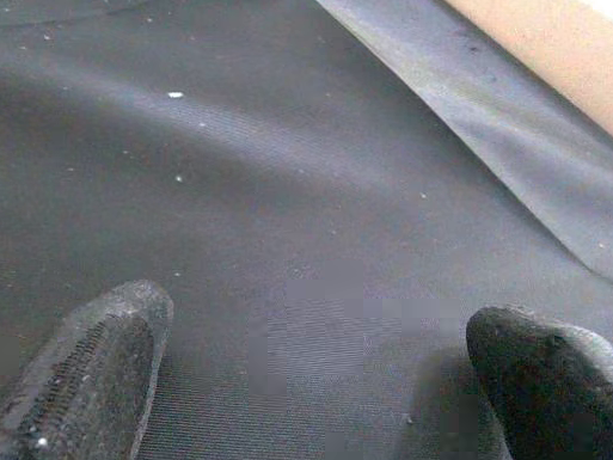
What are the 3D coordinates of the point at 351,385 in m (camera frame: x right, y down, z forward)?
(0.010, 0.033, 0.103)

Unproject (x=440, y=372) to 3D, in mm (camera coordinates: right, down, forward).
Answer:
(29, 31, 107)

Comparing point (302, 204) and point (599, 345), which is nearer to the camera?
point (599, 345)

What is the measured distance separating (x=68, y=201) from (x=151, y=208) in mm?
21

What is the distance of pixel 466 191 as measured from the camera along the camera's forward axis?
0.487ft

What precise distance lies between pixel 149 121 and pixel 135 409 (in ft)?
0.286

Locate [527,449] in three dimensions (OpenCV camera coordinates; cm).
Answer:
(3.6, 3.6, 7.9)

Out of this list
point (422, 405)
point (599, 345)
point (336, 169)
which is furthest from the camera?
point (336, 169)

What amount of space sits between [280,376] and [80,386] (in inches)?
1.86

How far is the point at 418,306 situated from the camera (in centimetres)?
12.2

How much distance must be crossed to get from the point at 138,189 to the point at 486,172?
0.105 m

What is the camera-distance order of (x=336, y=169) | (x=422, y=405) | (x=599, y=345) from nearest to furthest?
(x=599, y=345)
(x=422, y=405)
(x=336, y=169)

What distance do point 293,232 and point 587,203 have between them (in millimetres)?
94

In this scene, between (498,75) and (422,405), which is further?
(498,75)

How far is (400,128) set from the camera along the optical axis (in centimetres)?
16.0

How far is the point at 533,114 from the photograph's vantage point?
17.8cm

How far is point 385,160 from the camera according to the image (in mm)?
150

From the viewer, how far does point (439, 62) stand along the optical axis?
18.8 cm

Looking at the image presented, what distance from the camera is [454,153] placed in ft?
0.513

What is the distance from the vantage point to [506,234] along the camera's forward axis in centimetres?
14.2

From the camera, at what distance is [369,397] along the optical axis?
0.334 feet

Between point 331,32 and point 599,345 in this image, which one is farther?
point 331,32
